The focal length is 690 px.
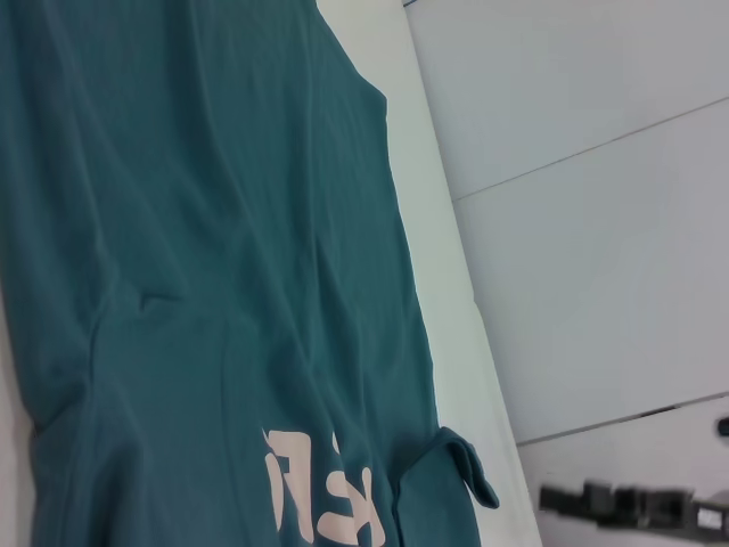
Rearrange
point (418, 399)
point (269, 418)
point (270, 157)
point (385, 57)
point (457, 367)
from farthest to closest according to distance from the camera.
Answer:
point (385, 57)
point (457, 367)
point (418, 399)
point (270, 157)
point (269, 418)

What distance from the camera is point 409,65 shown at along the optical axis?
1056 mm

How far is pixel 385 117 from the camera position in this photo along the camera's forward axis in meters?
0.742

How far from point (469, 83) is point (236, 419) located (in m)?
0.914

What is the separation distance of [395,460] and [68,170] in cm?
29.2

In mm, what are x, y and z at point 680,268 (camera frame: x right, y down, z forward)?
(408, -12, 883)

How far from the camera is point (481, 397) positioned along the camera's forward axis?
0.792 m

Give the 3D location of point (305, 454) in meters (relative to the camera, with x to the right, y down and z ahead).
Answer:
(-0.026, 0.088, 0.347)

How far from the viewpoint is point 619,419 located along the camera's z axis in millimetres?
867

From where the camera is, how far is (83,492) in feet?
0.663

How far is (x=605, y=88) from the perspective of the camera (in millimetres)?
997

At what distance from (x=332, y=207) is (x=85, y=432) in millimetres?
325

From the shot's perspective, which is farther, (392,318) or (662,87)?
(662,87)

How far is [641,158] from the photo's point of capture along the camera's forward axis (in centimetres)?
94.6

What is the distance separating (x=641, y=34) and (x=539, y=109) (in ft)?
0.557

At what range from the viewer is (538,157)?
1.014 metres

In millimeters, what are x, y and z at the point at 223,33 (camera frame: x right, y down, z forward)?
(-82, -151, 431)

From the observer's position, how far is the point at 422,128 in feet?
3.274

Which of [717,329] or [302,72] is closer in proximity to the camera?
[302,72]

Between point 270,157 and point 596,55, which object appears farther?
point 596,55

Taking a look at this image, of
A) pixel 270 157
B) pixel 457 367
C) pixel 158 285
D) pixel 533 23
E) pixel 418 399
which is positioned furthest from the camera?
pixel 533 23

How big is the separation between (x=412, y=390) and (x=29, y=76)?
14.38 inches

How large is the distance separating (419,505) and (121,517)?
0.278 meters
